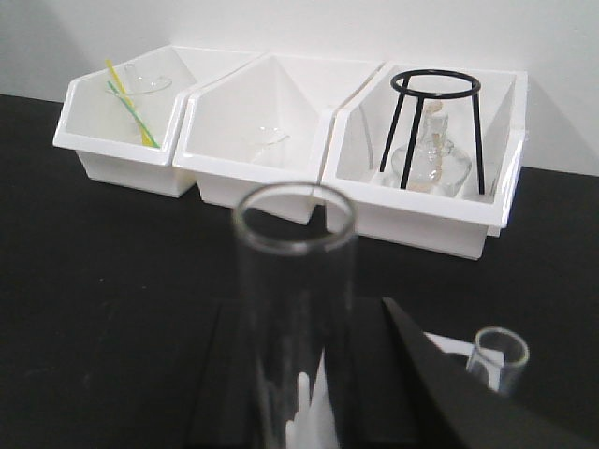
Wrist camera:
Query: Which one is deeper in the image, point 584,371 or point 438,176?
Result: point 438,176
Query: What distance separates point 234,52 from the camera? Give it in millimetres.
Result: approx. 634 mm
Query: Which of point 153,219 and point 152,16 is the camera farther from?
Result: point 152,16
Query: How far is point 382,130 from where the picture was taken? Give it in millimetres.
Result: approx. 533 mm
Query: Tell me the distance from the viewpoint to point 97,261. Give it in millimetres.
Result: approx. 428 mm
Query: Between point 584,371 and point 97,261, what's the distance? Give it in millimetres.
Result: approx. 397 mm
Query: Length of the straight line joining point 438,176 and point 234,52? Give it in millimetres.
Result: approx. 336 mm
